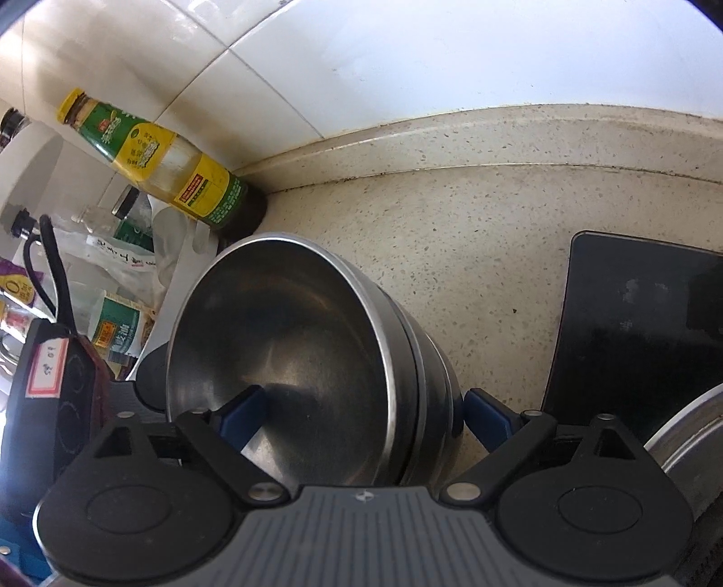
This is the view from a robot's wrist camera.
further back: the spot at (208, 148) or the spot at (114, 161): The spot at (208, 148)
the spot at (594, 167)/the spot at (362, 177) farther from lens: The spot at (362, 177)
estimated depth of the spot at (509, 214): 20 cm
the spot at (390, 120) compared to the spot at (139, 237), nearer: The spot at (390, 120)
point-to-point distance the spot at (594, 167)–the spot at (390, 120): 15 cm
